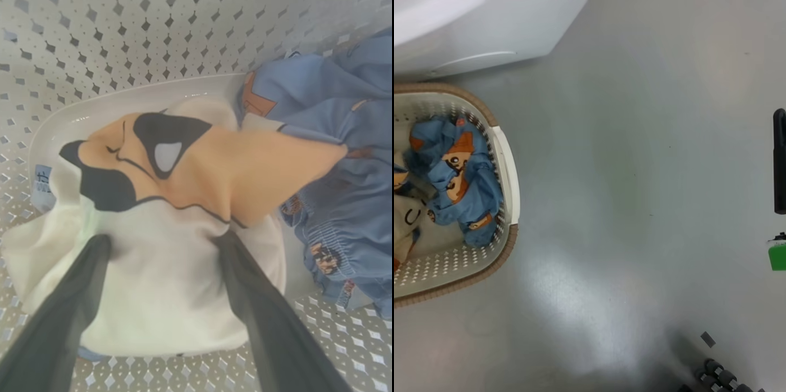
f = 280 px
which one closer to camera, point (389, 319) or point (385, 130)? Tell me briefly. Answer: Point (385, 130) sits closer.
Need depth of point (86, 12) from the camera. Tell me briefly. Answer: I'd estimate 0.129 meters.
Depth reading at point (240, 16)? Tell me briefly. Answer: 0.160 meters, roughly.
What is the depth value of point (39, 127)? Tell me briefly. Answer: 0.173 meters or so.
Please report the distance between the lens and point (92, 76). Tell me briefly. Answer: About 0.179 meters.
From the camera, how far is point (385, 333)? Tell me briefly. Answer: I'd estimate 0.165 meters.
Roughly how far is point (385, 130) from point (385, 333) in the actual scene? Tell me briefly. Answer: ~0.121 meters
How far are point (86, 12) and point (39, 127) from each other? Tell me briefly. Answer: It comes to 0.079 meters.
